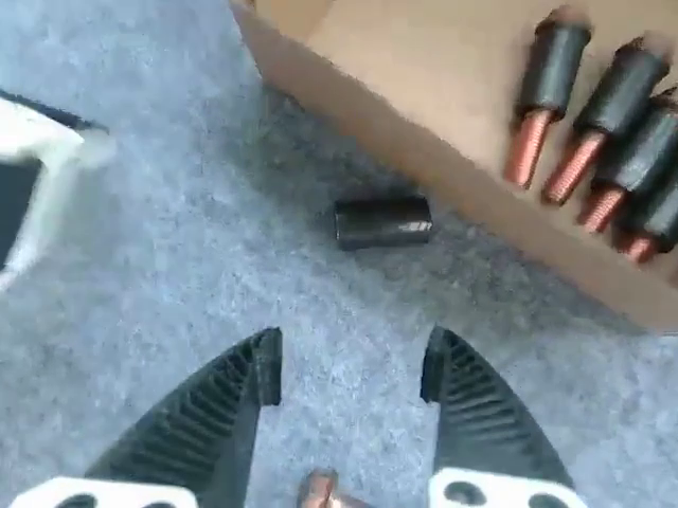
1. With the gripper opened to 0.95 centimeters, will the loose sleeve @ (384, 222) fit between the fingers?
No.
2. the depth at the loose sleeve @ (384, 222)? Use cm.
18.3 centimeters.
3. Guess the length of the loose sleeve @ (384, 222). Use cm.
3.7 centimeters.
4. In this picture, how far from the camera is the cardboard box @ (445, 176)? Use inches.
6.5 inches.
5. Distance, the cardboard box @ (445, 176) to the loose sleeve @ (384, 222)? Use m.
0.031 meters.
